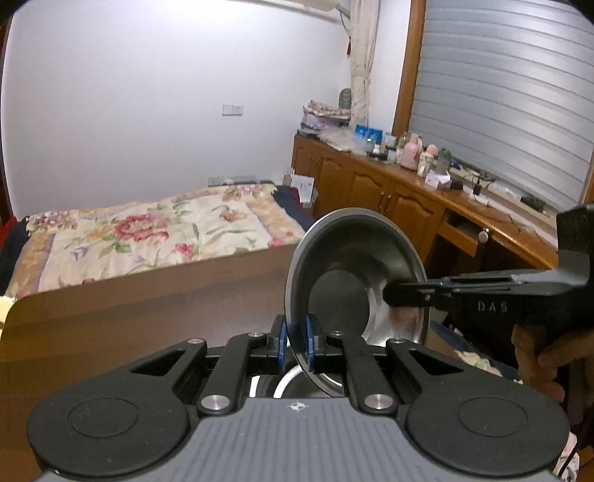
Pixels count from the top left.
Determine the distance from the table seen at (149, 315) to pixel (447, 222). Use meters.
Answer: Around 1.344 m
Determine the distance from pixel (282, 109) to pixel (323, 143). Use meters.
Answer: Around 0.509 m
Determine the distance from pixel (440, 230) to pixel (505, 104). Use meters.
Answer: Around 0.956 m
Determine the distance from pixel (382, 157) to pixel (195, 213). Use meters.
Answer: Around 1.281 m
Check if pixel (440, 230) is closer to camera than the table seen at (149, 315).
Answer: No
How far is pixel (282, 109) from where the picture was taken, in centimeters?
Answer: Around 212.6 cm
